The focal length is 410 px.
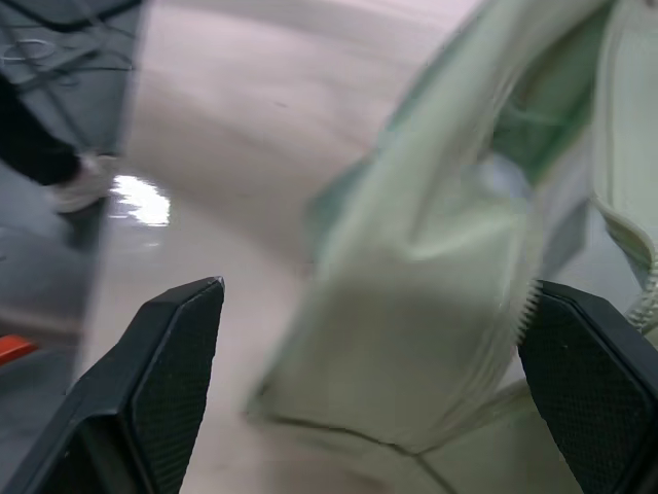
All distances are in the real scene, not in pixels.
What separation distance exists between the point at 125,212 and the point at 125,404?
7.79 inches

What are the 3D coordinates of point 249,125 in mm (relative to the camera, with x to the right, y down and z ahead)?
(-53, -87, 287)

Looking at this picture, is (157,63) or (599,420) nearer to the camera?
(599,420)

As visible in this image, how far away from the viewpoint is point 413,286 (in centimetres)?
9.2

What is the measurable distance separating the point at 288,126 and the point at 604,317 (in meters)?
0.254

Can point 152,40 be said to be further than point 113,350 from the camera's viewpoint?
Yes

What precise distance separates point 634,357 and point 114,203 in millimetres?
243

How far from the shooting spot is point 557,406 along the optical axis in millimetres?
81

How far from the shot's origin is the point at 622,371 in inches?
2.52

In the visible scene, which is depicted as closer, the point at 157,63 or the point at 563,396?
the point at 563,396

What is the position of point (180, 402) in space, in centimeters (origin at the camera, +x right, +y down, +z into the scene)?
(-2.6, 2.8, 7.2)

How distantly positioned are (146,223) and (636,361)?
226mm

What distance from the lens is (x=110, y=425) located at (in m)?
0.057

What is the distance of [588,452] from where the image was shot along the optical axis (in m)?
0.072

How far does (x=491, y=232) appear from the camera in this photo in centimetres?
9.3

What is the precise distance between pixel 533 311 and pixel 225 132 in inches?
9.54

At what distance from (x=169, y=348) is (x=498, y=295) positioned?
2.61 inches

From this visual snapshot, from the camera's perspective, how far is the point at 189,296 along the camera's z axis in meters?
0.082

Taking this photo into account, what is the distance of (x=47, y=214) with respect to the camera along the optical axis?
0.959m

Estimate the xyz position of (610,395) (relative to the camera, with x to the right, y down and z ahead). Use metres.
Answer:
(0.047, 0.024, 0.066)

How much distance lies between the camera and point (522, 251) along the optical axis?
0.289 feet
